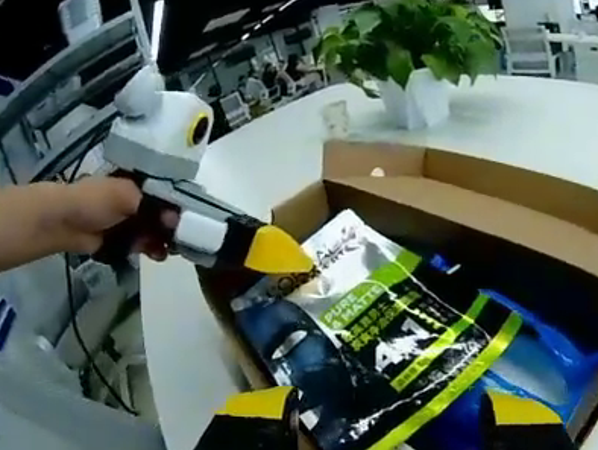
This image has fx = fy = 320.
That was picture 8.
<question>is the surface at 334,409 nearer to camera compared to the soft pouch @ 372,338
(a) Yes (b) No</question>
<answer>(a) Yes</answer>
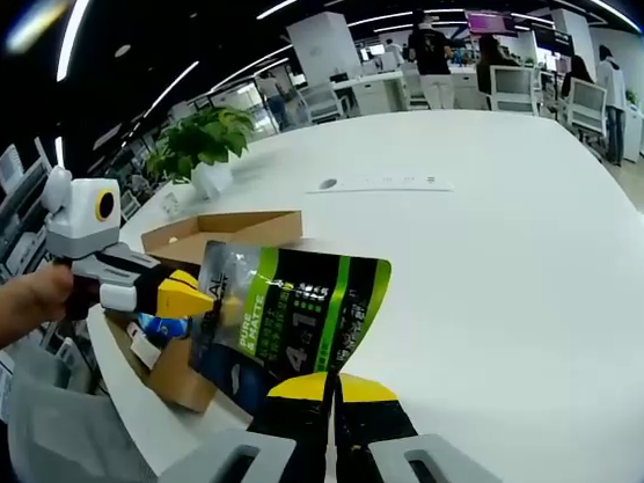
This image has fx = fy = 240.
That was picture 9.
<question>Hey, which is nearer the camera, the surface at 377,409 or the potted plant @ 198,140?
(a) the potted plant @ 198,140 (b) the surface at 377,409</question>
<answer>(b) the surface at 377,409</answer>
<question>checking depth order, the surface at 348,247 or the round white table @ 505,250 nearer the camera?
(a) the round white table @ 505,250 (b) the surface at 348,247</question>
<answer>(a) the round white table @ 505,250</answer>
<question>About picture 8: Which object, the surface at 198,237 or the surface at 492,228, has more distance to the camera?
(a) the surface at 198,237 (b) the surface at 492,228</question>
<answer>(a) the surface at 198,237</answer>
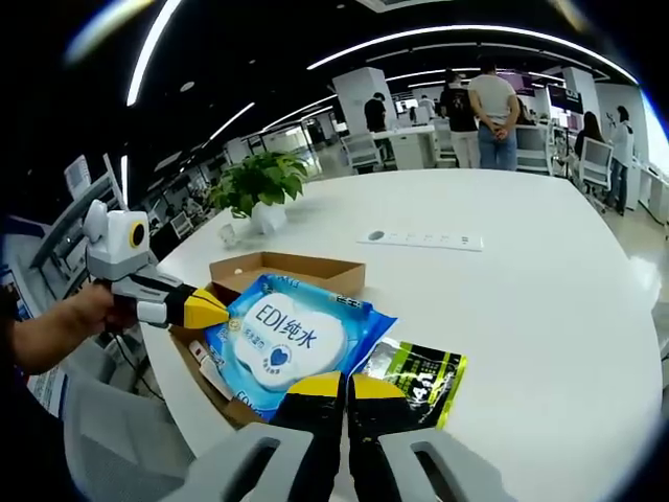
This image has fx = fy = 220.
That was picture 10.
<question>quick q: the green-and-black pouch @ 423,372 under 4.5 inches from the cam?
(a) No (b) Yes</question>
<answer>(a) No</answer>
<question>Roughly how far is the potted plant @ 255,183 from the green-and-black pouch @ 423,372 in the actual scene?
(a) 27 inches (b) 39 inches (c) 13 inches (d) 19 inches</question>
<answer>(a) 27 inches</answer>
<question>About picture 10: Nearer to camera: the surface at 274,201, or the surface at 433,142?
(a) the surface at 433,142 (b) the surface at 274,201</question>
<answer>(b) the surface at 274,201</answer>
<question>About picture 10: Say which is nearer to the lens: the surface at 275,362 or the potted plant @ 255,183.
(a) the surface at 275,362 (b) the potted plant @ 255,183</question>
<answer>(a) the surface at 275,362</answer>
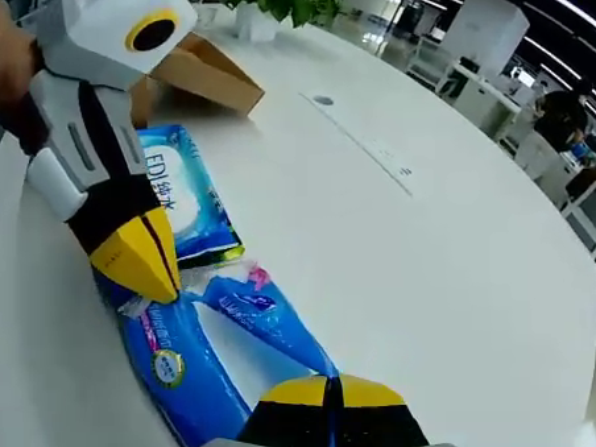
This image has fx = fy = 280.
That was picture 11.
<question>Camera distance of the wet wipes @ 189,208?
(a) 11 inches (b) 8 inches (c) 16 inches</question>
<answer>(b) 8 inches</answer>
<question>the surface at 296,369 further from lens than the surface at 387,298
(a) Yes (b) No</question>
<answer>(b) No</answer>
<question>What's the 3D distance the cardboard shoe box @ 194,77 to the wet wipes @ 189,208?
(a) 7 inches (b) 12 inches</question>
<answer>(a) 7 inches</answer>
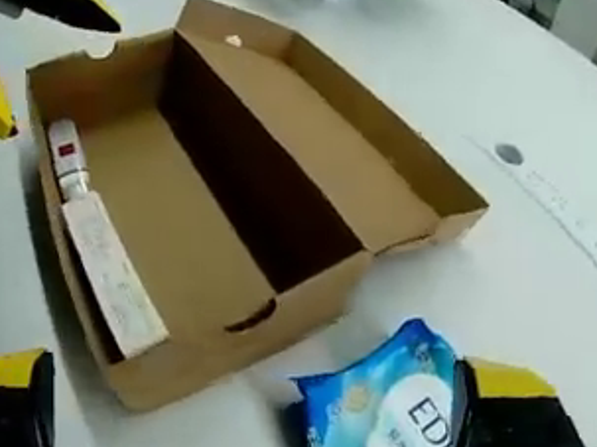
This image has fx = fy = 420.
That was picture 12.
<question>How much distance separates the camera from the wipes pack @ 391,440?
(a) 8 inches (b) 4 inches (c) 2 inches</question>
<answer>(a) 8 inches</answer>
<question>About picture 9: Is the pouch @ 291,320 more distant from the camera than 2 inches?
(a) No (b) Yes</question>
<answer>(b) Yes</answer>
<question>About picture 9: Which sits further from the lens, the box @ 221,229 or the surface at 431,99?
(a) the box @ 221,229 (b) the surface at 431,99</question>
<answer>(b) the surface at 431,99</answer>
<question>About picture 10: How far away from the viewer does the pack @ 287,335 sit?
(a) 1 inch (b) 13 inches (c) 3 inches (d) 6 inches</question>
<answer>(d) 6 inches</answer>
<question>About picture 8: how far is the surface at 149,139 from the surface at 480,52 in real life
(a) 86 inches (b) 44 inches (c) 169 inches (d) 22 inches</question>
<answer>(d) 22 inches</answer>
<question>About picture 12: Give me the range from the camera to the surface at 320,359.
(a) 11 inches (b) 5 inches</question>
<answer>(a) 11 inches</answer>
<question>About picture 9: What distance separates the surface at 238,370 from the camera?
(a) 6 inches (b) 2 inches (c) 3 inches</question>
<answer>(a) 6 inches</answer>
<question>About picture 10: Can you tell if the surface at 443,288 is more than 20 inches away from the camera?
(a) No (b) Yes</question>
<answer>(a) No</answer>
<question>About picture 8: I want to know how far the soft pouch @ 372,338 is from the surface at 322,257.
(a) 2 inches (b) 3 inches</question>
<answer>(b) 3 inches</answer>
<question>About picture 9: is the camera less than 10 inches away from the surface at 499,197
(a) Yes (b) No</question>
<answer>(b) No</answer>
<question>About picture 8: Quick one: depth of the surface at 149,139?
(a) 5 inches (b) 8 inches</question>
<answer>(b) 8 inches</answer>
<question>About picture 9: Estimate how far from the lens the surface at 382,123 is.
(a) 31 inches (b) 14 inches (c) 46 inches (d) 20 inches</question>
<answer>(a) 31 inches</answer>
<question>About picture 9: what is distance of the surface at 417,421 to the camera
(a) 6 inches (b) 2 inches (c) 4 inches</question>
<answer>(a) 6 inches</answer>
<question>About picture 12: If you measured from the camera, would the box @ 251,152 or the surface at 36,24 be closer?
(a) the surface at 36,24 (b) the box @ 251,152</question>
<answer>(b) the box @ 251,152</answer>
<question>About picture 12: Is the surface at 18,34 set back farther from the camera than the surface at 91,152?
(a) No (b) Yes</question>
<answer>(b) Yes</answer>
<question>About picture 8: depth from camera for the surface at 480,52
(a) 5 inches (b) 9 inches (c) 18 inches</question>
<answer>(c) 18 inches</answer>
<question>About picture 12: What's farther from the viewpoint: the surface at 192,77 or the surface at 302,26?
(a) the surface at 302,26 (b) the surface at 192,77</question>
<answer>(a) the surface at 302,26</answer>
